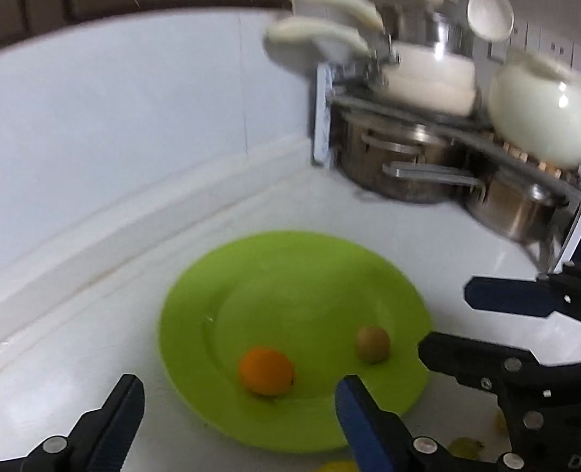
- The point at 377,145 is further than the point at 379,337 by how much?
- 19.2 centimetres
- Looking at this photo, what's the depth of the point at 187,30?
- 29.0 centimetres
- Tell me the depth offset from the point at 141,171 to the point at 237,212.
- 9.5 centimetres
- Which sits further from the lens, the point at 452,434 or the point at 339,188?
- The point at 339,188
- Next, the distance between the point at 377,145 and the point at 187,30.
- 26.9 centimetres
